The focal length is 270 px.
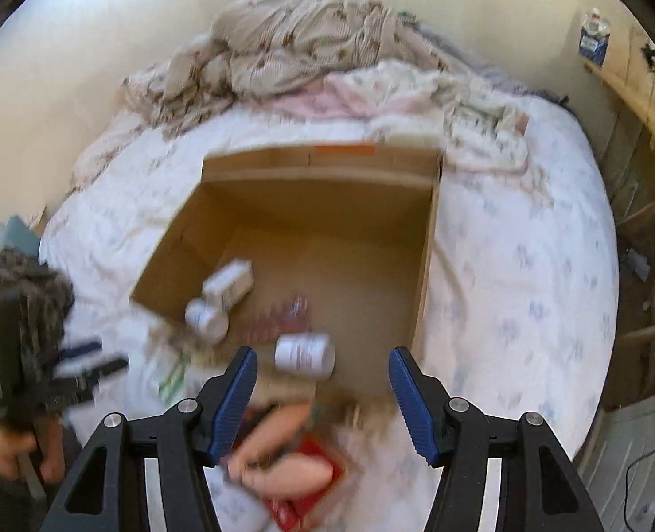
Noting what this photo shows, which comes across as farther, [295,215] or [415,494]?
[295,215]

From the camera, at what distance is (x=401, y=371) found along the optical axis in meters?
0.097

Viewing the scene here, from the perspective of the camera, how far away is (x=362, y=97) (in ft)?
1.654

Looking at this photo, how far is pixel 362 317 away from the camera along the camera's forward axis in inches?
11.04

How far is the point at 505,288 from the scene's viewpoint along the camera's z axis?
259 mm

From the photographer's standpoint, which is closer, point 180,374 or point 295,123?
point 180,374

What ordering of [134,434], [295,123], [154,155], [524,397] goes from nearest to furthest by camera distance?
[134,434]
[524,397]
[295,123]
[154,155]

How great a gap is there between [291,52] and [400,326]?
2.527 feet

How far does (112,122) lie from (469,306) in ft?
5.582

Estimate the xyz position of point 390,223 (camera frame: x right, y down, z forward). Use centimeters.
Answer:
(6.7, -4.5, 28.4)

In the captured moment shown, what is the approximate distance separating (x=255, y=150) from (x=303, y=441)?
1.369 ft

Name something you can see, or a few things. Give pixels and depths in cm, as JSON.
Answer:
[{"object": "red pack", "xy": [310, 506], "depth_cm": 15.3}, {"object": "open cardboard box", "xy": [426, 259], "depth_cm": 19.2}, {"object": "small white carton", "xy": [230, 281], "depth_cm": 29.0}]

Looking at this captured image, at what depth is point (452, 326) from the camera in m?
0.255

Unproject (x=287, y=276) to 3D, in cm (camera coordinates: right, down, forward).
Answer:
(-4.8, 1.3, 32.7)

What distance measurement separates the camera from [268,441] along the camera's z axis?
0.622 ft

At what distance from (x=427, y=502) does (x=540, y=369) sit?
0.172 m

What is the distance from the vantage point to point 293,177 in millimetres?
274

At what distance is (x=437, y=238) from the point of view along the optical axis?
1.015 ft
